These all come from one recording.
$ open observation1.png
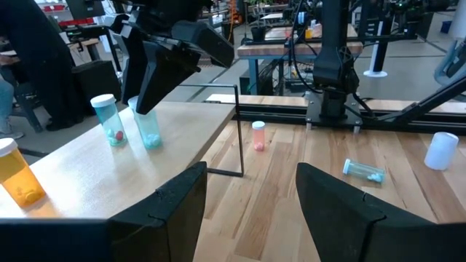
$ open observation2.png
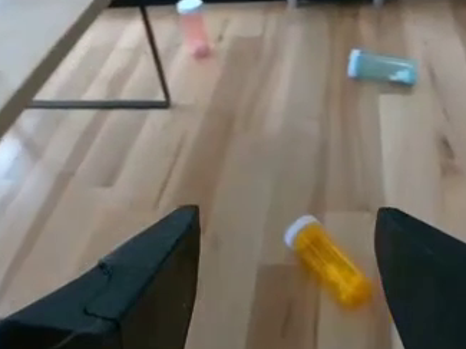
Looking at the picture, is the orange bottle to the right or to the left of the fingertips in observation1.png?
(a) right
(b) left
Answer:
(b)
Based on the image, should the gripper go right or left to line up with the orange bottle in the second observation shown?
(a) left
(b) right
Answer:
(b)
